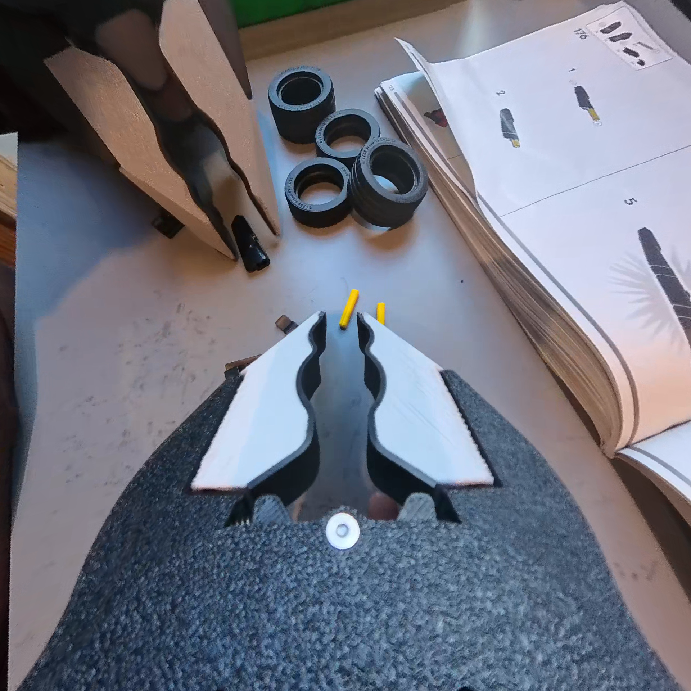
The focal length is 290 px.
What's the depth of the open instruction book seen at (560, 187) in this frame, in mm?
approximately 154mm
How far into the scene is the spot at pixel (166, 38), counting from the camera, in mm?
approximately 126mm
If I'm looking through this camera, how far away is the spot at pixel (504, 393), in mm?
approximately 148mm
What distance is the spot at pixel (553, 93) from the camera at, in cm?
approximately 18.7cm
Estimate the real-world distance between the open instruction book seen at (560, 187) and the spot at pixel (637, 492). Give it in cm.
approximately 15.4cm
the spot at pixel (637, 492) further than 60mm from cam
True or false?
true
